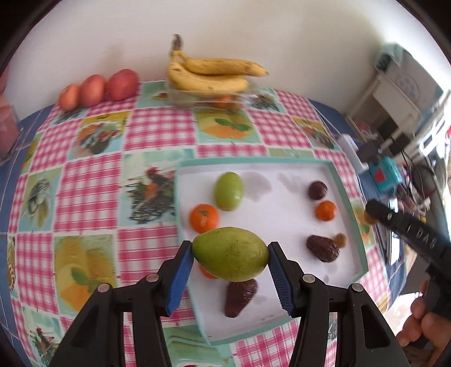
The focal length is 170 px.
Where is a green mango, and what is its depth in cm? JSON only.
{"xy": [230, 254], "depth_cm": 10.0}
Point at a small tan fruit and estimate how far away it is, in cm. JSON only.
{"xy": [341, 239], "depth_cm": 23.8}
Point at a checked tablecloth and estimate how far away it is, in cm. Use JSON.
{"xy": [93, 183], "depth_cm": 20.3}
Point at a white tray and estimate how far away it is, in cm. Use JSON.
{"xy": [282, 172], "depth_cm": 28.8}
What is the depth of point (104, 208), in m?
0.20
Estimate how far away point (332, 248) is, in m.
0.21
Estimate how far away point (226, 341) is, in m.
0.14
